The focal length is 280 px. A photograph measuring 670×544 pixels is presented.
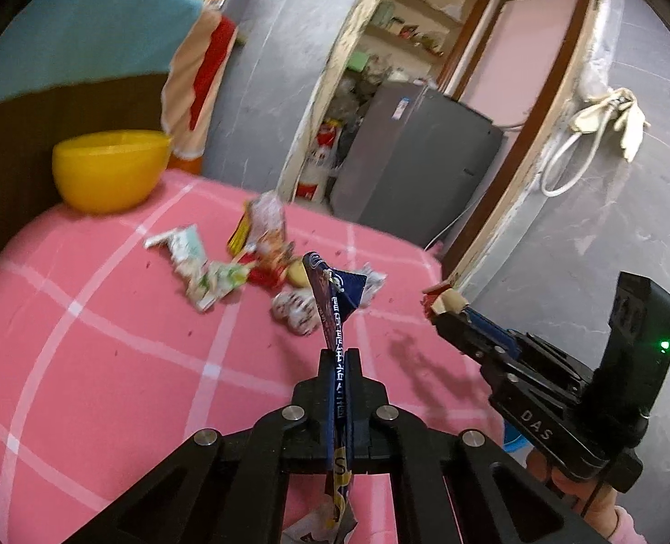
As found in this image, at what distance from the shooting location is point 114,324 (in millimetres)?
146

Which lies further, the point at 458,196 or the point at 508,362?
the point at 458,196

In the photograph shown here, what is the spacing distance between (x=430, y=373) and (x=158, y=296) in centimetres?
23.5

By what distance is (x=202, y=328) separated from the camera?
0.601 feet

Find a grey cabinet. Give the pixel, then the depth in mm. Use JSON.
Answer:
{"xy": [416, 160], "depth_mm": 1048}

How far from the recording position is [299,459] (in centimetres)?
6.0

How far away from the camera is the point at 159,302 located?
0.180 m

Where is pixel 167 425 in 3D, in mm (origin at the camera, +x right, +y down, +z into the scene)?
(-94, 85, 119)

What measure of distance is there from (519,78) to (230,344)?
63.26 inches

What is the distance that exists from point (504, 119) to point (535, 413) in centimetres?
142.8

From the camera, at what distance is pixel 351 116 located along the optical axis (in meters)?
1.446

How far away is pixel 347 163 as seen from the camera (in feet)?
4.768

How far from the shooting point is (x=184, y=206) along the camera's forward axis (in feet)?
0.925

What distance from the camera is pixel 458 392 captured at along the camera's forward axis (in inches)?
8.53

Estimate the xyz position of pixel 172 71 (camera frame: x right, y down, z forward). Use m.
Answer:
(-0.219, -0.275, 0.258)

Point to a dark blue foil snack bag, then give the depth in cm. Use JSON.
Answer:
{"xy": [334, 315], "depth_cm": 12.0}

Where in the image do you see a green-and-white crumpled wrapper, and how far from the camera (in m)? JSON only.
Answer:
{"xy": [188, 256], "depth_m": 0.208}

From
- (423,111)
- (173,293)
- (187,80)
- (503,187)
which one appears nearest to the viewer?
(173,293)

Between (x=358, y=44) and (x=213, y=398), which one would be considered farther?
(x=358, y=44)

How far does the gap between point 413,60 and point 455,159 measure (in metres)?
1.089

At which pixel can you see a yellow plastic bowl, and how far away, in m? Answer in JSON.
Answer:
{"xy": [110, 169], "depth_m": 0.186}
